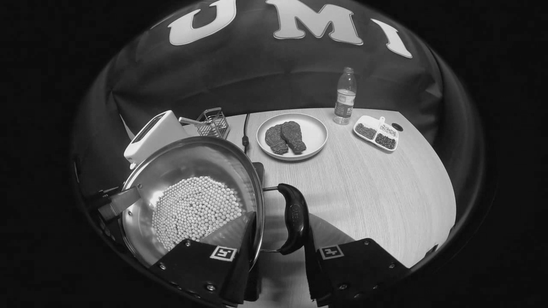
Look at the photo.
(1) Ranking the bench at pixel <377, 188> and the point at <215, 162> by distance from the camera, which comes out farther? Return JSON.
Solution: {"result": "bench at pixel <377, 188>"}
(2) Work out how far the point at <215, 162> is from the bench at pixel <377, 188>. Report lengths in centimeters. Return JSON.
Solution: {"result_cm": 35.3}
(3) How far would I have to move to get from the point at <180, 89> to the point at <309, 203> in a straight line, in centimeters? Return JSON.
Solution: {"result_cm": 64.8}
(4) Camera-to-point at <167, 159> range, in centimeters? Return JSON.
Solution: {"result_cm": 20.2}
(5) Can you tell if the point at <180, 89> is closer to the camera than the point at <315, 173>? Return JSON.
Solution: {"result": false}
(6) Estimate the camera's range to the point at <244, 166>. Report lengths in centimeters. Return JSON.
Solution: {"result_cm": 15.5}
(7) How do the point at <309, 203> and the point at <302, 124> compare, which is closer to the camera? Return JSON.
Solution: {"result": "point at <309, 203>"}
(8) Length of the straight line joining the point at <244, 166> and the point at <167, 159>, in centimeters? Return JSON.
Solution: {"result_cm": 17.6}
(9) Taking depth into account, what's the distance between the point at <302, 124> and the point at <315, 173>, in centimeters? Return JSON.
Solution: {"result_cm": 20.6}
